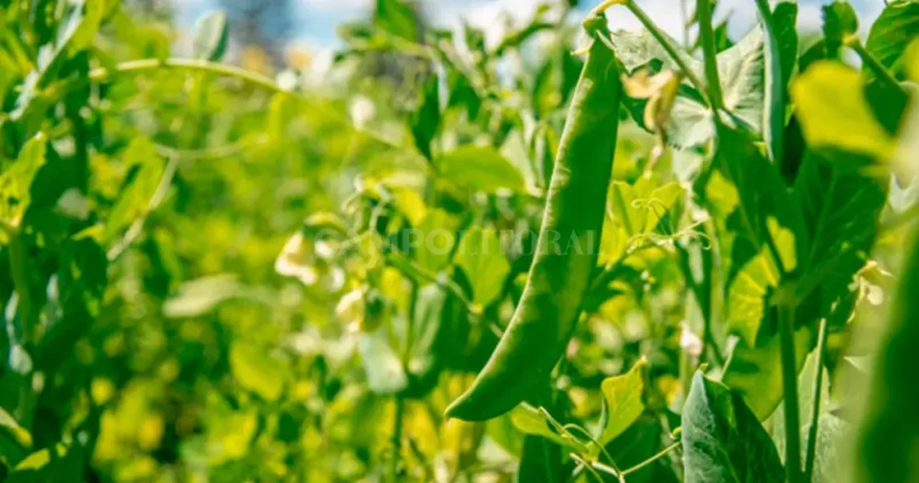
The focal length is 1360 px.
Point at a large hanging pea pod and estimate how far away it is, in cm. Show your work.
Pixel: (557, 243)
Opposite edges: (505, 411), (604, 19)
Apparent size = sqrt((604 - 505)^2 + (411 - 19)^2) = 404 px
Physical size: about 8.2 cm
Depth = focal length * physical size / apparent size = 1360 * 8.2 / 404 = 27.6 cm
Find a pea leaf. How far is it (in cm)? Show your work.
Pixel: (725, 438)
Opposite edges: (689, 389), (764, 482)
Apparent size = sqrt((764 - 689)^2 + (482 - 389)^2) = 119 px
Physical size: about 2.5 cm
Depth = focal length * physical size / apparent size = 1360 * 2.5 / 119 = 28.6 cm
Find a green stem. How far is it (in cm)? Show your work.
Pixel: (815, 403)
Opposite edges: (808, 480), (824, 319)
Apparent size = sqrt((824 - 808)^2 + (480 - 319)^2) = 162 px
Physical size: about 3.4 cm
Depth = focal length * physical size / apparent size = 1360 * 3.4 / 162 = 28.5 cm
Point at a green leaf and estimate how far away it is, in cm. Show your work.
Pixel: (690, 106)
Opposite edges: (617, 56), (762, 100)
Apparent size = sqrt((762 - 617)^2 + (100 - 56)^2) = 152 px
Physical size: about 3.2 cm
Depth = focal length * physical size / apparent size = 1360 * 3.2 / 152 = 28.6 cm
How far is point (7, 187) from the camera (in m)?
0.368
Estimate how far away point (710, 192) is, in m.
0.304
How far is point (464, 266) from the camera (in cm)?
38.0
